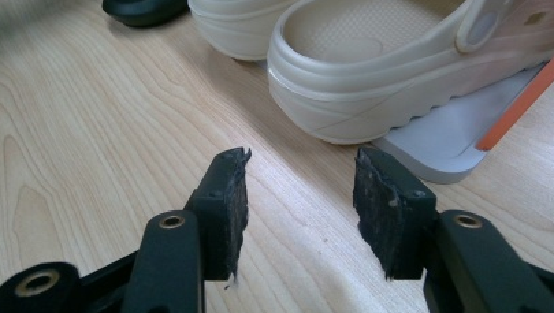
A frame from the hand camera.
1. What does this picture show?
Two black gripper fingers with worn pads are open over a light wood-grain surface, with cream-coloured clogs, a grey and orange object and part of a black object beyond them.
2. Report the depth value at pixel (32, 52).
29.4 centimeters
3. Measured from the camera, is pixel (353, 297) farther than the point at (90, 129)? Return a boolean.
False
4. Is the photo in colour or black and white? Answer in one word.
Colour
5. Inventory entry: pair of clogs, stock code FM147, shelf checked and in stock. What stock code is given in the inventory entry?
The stock code is FM147.
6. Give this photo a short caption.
Gripper near cream clogs
